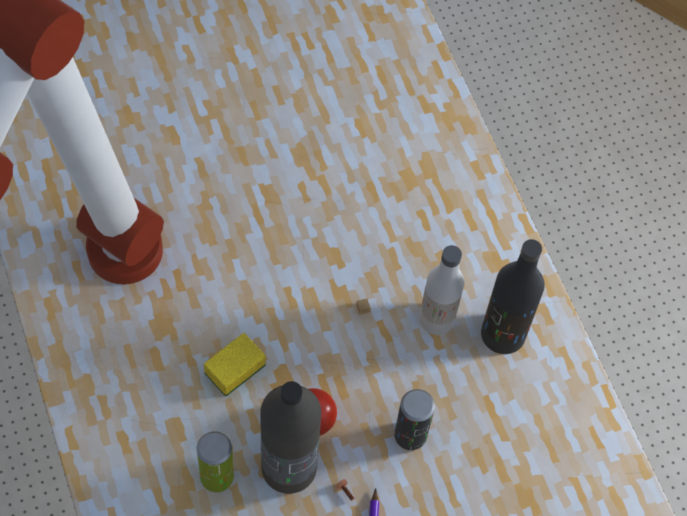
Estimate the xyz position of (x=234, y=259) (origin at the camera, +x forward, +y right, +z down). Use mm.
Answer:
(2459, -186, 2)

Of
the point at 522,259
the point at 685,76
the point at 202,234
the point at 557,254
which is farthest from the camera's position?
the point at 685,76

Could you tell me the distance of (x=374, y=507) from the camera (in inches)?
88.59

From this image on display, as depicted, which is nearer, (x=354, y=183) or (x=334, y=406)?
(x=334, y=406)

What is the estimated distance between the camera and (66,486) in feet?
10.436

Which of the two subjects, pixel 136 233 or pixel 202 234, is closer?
pixel 136 233

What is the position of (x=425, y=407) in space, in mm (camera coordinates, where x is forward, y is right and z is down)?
(2204, 125, 228)

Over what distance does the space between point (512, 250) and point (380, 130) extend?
1.077ft

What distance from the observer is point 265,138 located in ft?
8.449

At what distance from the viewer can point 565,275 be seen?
348.3 cm

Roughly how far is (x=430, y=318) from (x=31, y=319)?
25.92 inches

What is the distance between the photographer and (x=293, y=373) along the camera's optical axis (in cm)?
236.6

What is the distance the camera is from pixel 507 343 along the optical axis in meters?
2.361

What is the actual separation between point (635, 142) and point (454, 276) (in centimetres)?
155.5

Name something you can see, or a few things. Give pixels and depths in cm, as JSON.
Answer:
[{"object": "sponge", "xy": [235, 364], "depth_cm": 232.6}]

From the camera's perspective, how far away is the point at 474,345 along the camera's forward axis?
2404mm

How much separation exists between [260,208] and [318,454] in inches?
19.33

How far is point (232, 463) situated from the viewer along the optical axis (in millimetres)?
2204
